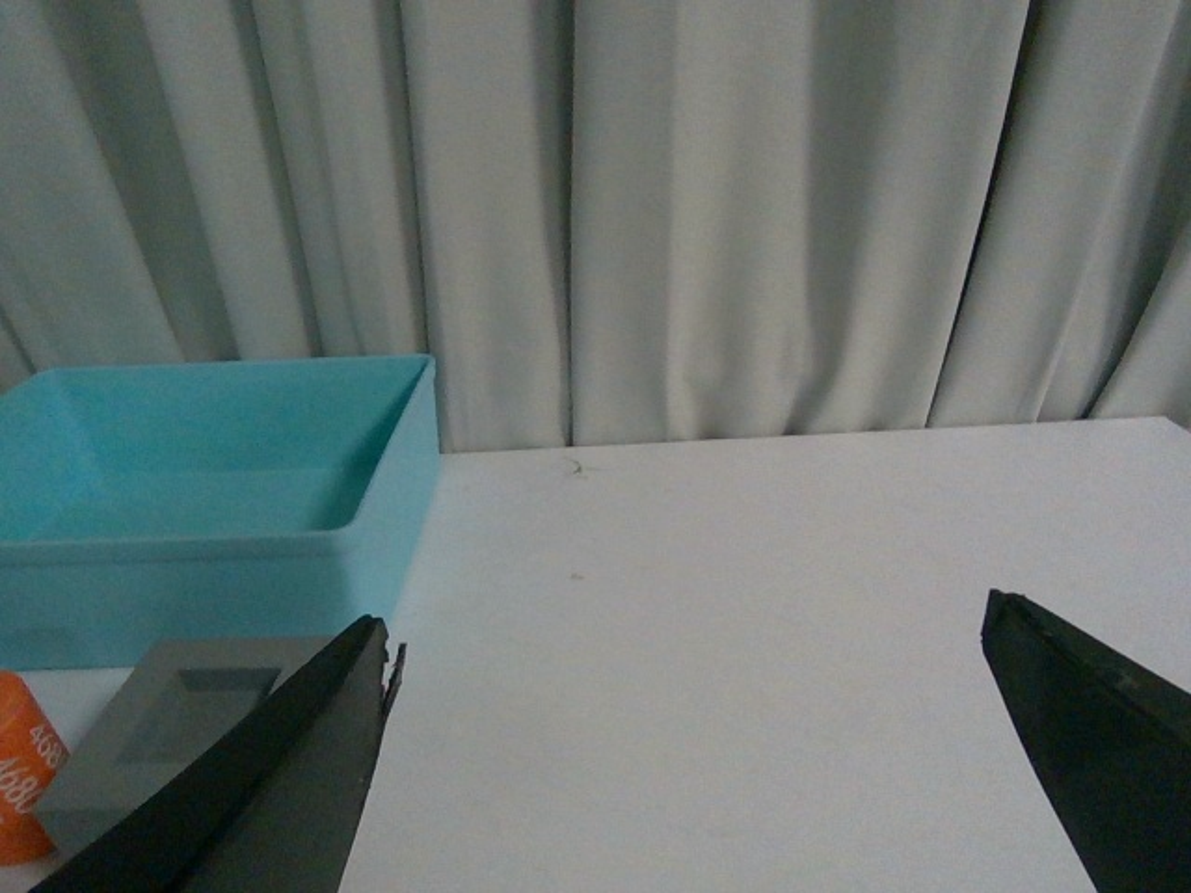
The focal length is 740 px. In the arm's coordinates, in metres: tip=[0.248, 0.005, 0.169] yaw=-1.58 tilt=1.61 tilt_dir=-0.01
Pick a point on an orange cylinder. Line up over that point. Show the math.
Orange cylinder: at (30, 745)
Where the gripper would land: below the picture
Offset right in the picture ≈ -0.275 m
Offset up in the picture ≈ 0.156 m
Picture right, in the arm's axes = (cos(yaw), sin(yaw)) = (cos(-1.58), sin(-1.58)) = (-0.009, -1.000)
Picture up, in the arm's axes = (-sin(yaw), cos(yaw)) = (1.000, -0.009)
Move = offset right × picture right + offset up × picture up = -0.275 × (-0.009, -1.000) + 0.156 × (1.000, -0.009) = (0.158, 0.274) m
Target = tip + move = (0.248, 0.005) + (0.158, 0.274) = (0.406, 0.279) m
Distance to move = √(0.158² + 0.274²) = 0.316 m
Lined up already (within 0.02 m)? 0.316 ≥ 0.02, so no
